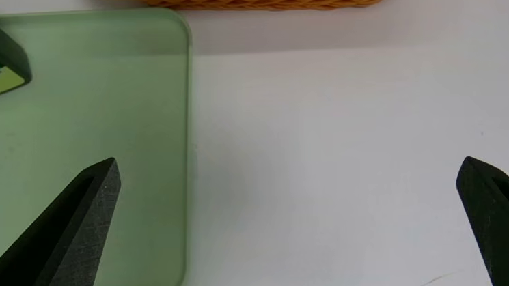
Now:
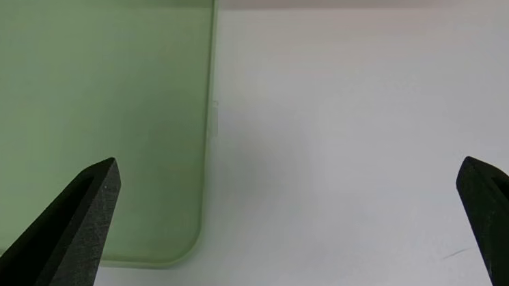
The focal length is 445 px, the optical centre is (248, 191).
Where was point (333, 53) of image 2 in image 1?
[304, 92]
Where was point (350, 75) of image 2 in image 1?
[322, 113]
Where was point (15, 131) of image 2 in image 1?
out of view
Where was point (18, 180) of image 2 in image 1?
[3, 231]
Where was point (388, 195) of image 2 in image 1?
[364, 227]
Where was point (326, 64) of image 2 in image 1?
[299, 103]
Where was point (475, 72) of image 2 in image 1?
[439, 105]
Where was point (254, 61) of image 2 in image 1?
[229, 103]
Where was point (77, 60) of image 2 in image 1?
[57, 109]
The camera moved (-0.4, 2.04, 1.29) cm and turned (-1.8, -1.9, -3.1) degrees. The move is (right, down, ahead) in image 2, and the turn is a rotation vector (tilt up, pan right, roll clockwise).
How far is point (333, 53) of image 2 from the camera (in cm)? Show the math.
Same point in image 1: (304, 92)
Lens distortion: small
Without the rotation = (304, 92) rotated by (1.8, 1.9, 3.1) degrees = (325, 80)
Disparity in y = 80 - 53 = 27 px
Pixels from centre = 80 - 191 = -111 px
Depth = (focal length * move down - pixels from centre * move ahead) / disparity = (445 * 2.04 - (-111) * 1.29) / 27 = (907.8 - (-143.19)) / 27 = 1050.99 / 27 = 38.9 cm
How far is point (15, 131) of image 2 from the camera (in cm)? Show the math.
Same point in image 1: out of view, so can't triangulate
Depth: about 38.9 cm
